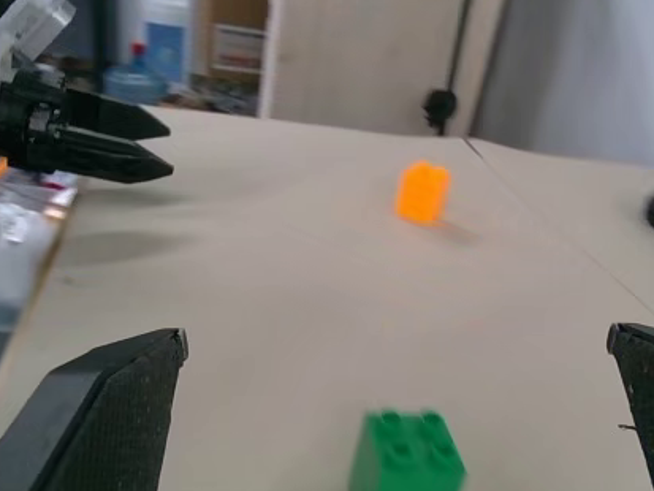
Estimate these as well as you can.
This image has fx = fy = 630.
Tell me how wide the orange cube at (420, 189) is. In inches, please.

1.6

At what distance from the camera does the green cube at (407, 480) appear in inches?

8.3

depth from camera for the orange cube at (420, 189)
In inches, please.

19.7

